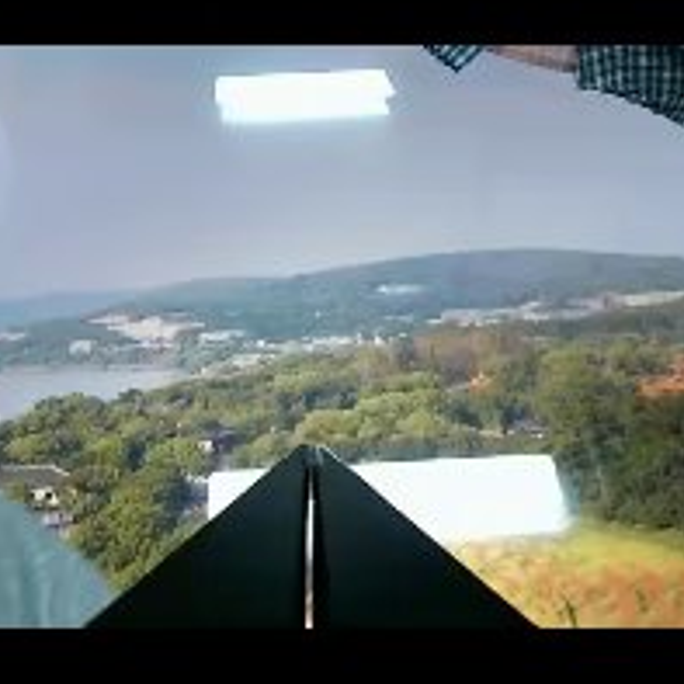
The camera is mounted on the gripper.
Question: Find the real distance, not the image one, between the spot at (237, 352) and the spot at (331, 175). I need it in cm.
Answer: 21.1

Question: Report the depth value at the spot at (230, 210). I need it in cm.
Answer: 72.6

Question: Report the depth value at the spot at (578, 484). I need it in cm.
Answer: 55.9

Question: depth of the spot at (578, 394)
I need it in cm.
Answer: 60.6

